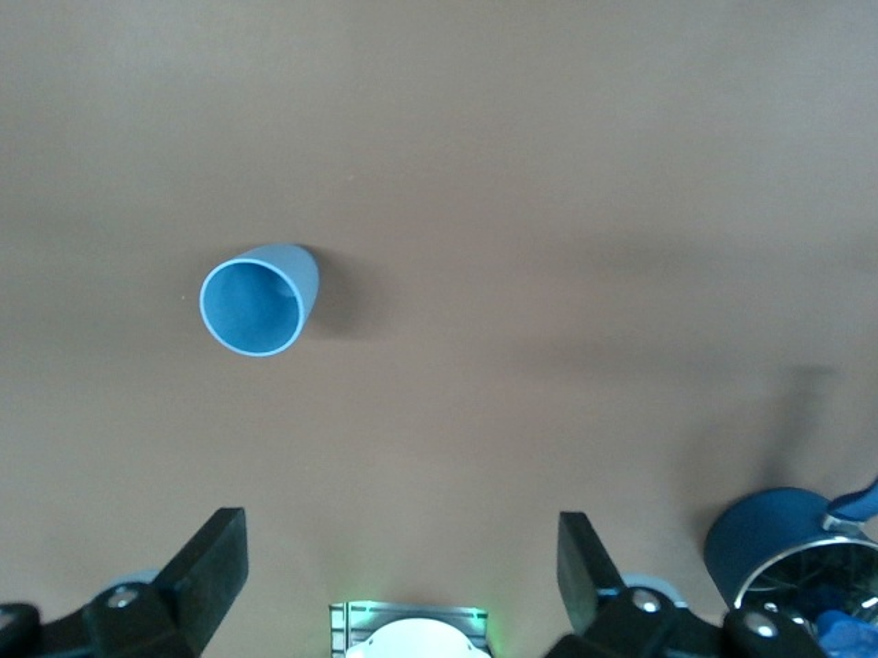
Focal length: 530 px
In a straight line, how far is the blue cup at (257, 295) from the fingertips? Answer: 358 millimeters.
